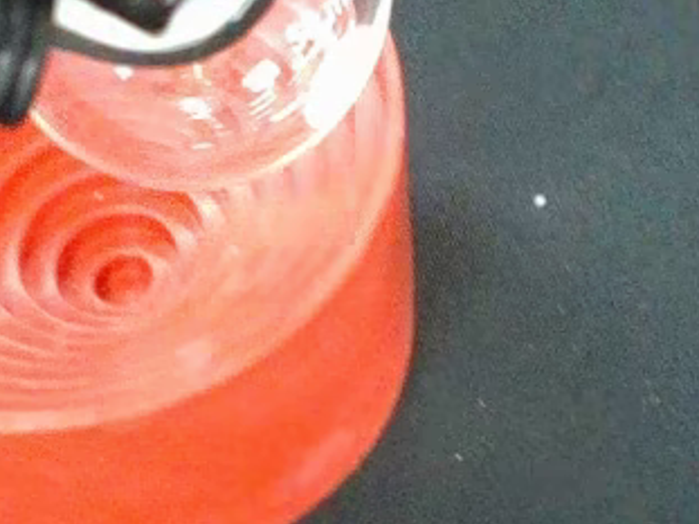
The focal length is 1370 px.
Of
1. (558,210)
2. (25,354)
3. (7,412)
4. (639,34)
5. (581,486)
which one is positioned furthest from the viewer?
(639,34)

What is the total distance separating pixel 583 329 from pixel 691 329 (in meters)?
0.015

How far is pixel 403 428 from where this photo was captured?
205 millimetres

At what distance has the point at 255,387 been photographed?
0.163 metres

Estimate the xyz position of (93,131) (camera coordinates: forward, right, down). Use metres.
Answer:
(0.164, -0.031, -0.016)

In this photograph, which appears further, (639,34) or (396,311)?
(639,34)

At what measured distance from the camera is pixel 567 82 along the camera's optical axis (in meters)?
0.242

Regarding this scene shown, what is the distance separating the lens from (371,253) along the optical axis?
169mm

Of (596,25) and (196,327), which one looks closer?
(196,327)

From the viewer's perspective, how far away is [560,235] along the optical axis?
0.731ft

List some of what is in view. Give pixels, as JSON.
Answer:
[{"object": "glass bulb", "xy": [214, 84]}]

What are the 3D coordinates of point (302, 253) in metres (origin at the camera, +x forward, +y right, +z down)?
(0.172, -0.006, -0.001)

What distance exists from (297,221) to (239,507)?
0.131ft

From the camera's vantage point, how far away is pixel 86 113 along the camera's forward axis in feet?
0.536

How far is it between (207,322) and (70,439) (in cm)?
2.4

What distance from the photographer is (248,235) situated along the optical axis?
183 millimetres

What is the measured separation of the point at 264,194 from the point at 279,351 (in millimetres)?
31

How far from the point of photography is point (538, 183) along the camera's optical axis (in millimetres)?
229
